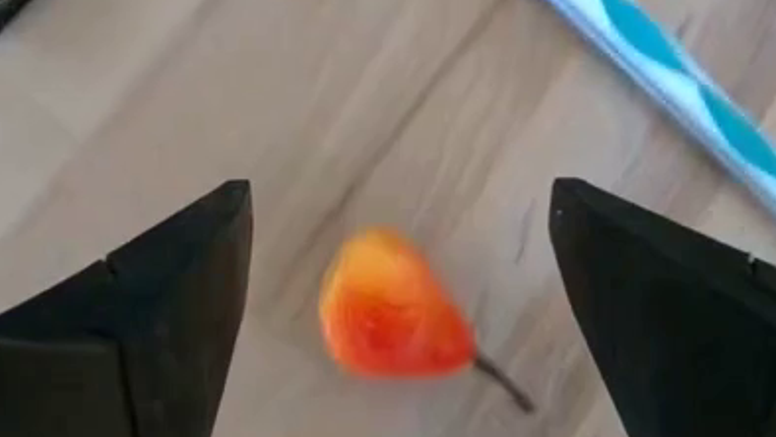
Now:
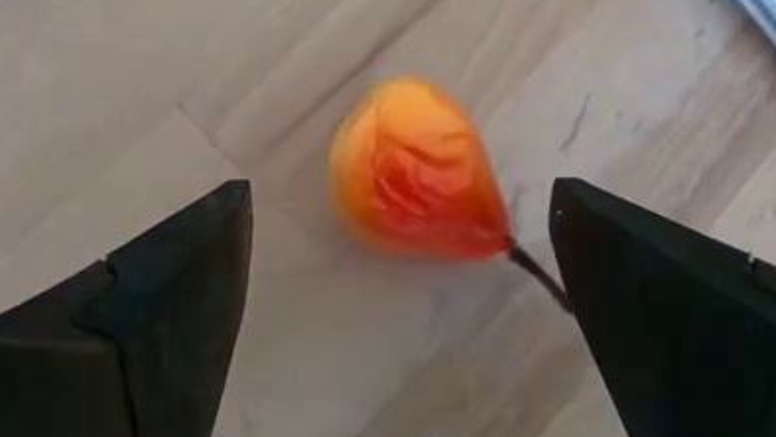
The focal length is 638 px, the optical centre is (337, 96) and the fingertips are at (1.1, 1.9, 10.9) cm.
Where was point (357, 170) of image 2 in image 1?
[339, 317]
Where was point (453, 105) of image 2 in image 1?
[409, 249]
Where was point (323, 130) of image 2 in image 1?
[311, 280]
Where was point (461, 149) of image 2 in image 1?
[419, 289]
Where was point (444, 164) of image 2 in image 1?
[408, 302]
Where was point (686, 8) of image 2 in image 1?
[607, 110]
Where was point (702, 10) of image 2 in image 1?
[621, 109]
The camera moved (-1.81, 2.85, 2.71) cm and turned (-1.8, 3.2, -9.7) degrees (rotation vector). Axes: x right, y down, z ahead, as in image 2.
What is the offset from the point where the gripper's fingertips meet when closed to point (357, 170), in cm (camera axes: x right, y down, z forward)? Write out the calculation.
Same point in image 1: (339, 317)
Lens distortion: small
Without the rotation = (339, 317) rotated by (1.8, -3.2, 9.7) degrees = (268, 290)
Shift in y = 290 - 170 = 120 px
Pixels from centre = 290 - 96 = 194 px
Depth = (focal length * move down - pixels from centre * move ahead) / shift = (638 * 2.85 - 194 * 2.71) / 120 = (1818.3 - 525.74) / 120 = 1292.56 / 120 = 10.8 cm
Right of the camera = (x - centre x) * depth / focal length = (357 - 337) * 10.8 / 638 = 0.3 cm
Down from the camera = (y - centre y) * depth / focal length = (170 - 96) * 10.8 / 638 = 1.3 cm
From the fingertips = (right, down, depth) - fingertips = (0.3, 1.3, 10.8) - (1.1, 1.9, 10.9) = (-0.8, -0.6, -0.1) cm
Between the fingers? yes
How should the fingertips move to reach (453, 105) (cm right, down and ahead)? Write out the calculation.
Same point in image 1: (409, 249)
Lens distortion: small
Without the rotation = (409, 249) rotated by (1.8, -3.2, 9.7) degrees = (348, 234)
Shift in y = 234 - 105 = 129 px
Pixels from centre = 234 - 96 = 138 px
Depth = (focal length * move down - pixels from centre * move ahead) / shift = (638 * 2.85 - 138 * 2.71) / 129 = (1818.3 - 373.98) / 129 = 1444.32 / 129 = 11.2 cm
Right of the camera = (x - centre x) * depth / focal length = (453 - 337) * 11.2 / 638 = 2.0 cm
Down from the camera = (y - centre y) * depth / focal length = (105 - 96) * 11.2 / 638 = 0.2 cm
From the fingertips = (right, down, depth) - fingertips = (2.0, 0.2, 11.2) - (1.1, 1.9, 10.9) = (0.9, -1.7, 0.3) cm
Between the fingers? maybe
